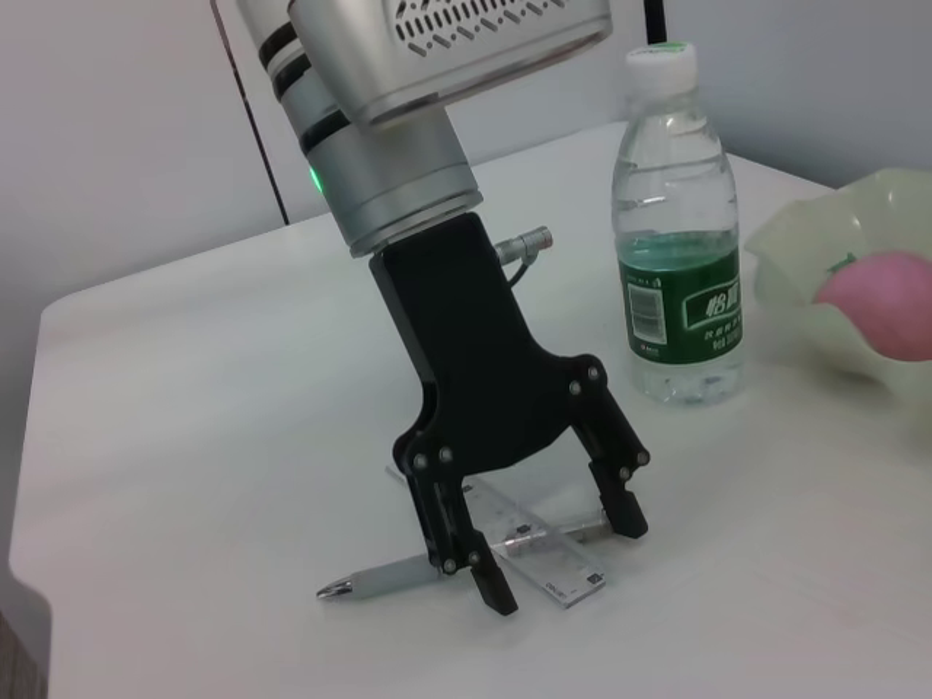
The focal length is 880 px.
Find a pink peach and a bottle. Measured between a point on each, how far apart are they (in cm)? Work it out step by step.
Pink peach: pixel (881, 299), depth ≈ 42.1 cm
Bottle: pixel (673, 219), depth ≈ 41.0 cm
Offset in the image plane ≈ 10.7 cm
Depth offset = 42.1 − 41.0 = 1.1 cm
Total distance = √(offset in the image plane² + depth offset²) = √(10.7² + 1.1²) = 10.8 cm
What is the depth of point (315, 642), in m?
0.369
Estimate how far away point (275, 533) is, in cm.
43.6
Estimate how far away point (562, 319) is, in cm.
57.1
